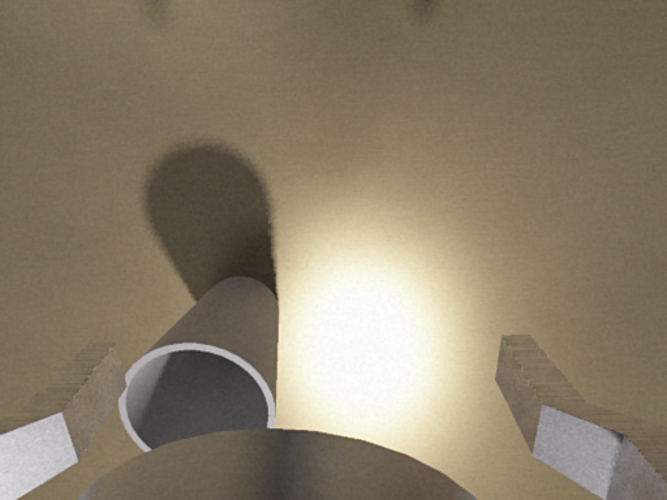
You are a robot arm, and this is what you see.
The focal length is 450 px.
(1) From where this photo was taken, how far away is the cup @ (207, 379) in centimetres?
Solution: 24 centimeters
(2) Say how far the cup @ (207, 379) is from the surface at (267, 365). Answer in centimetres.
Solution: 7 centimeters
(3) which is nearer, the surface at (22, 391) or the surface at (267, 365)
Solution: the surface at (267, 365)
(4) Compute the norm of the vector from the surface at (54, 284) to the surface at (555, 328). Answer in centimetres.
Solution: 31 centimeters
(5) Compute the norm of the vector from the surface at (416, 133) to the surface at (413, 440). Answer in centimetres.
Solution: 21 centimeters
(6) Looking at this photo, would you say the surface at (413, 440) is nearer to the camera than the surface at (416, 133)? (Y/N)
Solution: N
(7) How far is the surface at (555, 328) from me, looking through this camera in centimetres?
Solution: 28 centimeters
(8) Calculate the distance from the surface at (22, 391) to the surface at (289, 219). Answer in centimetres.
Solution: 22 centimeters
